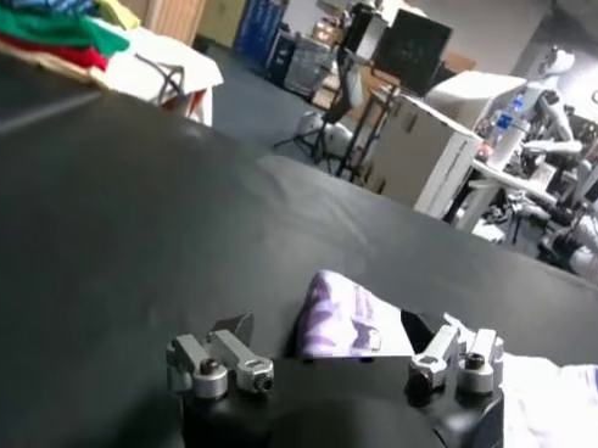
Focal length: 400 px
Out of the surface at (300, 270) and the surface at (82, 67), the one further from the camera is the surface at (82, 67).
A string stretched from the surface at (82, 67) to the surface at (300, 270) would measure 42 centimeters.
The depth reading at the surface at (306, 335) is 23 centimeters.
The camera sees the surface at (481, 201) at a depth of 154 centimeters.
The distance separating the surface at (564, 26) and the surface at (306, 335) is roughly 721 centimeters.
